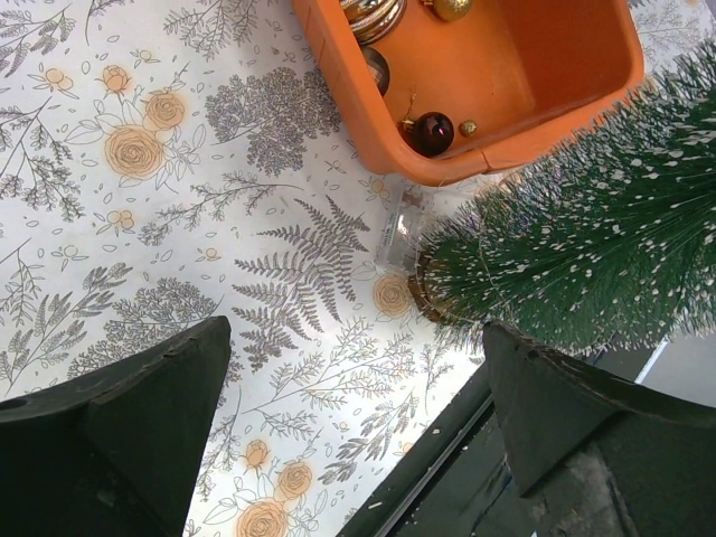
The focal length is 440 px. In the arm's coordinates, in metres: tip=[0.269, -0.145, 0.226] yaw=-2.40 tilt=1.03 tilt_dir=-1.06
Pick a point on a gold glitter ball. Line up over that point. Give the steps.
Gold glitter ball: at (468, 128)
Where the gripper would land: (259, 325)
Gap right in the picture ≈ 0.188 m
Gap up in the picture ≈ 0.194 m
Picture right, in the arm's axes = (cos(yaw), sin(yaw)) = (cos(-2.40), sin(-2.40)) = (-0.737, -0.675)
Picture up, in the arm's axes = (-sin(yaw), cos(yaw)) = (0.675, -0.737)
Move = gap right * picture right + gap up * picture up = 0.188 * (-0.737, -0.675) + 0.194 * (0.675, -0.737) = (-0.008, -0.270) m
Target = tip + move = (0.269, -0.145) + (-0.008, -0.270) = (0.261, -0.415) m
Length of the move = sqrt((-0.008)^2 + (-0.270)^2) = 0.270 m
Lined up to begin with (within 0.02 m)? 0.270 >= 0.02, so no
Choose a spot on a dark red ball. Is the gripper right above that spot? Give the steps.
Dark red ball: at (433, 133)
Where the gripper would land: (259, 325)
Gap right in the picture ≈ 0.136 m
Gap up in the picture ≈ 0.169 m
Picture right, in the arm's axes = (cos(yaw), sin(yaw)) = (cos(-2.40), sin(-2.40)) = (-0.737, -0.675)
Picture up, in the arm's axes = (-sin(yaw), cos(yaw)) = (0.675, -0.737)
Move = gap right * picture right + gap up * picture up = 0.136 * (-0.737, -0.675) + 0.169 * (0.675, -0.737) = (0.014, -0.216) m
Target = tip + move = (0.269, -0.145) + (0.014, -0.216) = (0.283, -0.361) m
Length of the move = sqrt(0.014^2 + (-0.216)^2) = 0.216 m
Lined up (within 0.02 m)? 0.216 >= 0.02, so no
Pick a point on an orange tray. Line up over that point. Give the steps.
Orange tray: at (526, 67)
Where the gripper would land: (259, 325)
Gap right in the picture ≈ 0.260 m
Gap up in the picture ≈ 0.272 m
Picture right, in the arm's axes = (cos(yaw), sin(yaw)) = (cos(-2.40), sin(-2.40)) = (-0.737, -0.675)
Picture up, in the arm's axes = (-sin(yaw), cos(yaw)) = (0.675, -0.737)
Move = gap right * picture right + gap up * picture up = 0.260 * (-0.737, -0.675) + 0.272 * (0.675, -0.737) = (-0.008, -0.376) m
Target = tip + move = (0.269, -0.145) + (-0.008, -0.376) = (0.261, -0.521) m
Length of the move = sqrt((-0.008)^2 + (-0.376)^2) = 0.376 m
Lined up to begin with (within 0.02 m)? 0.376 >= 0.02, so no
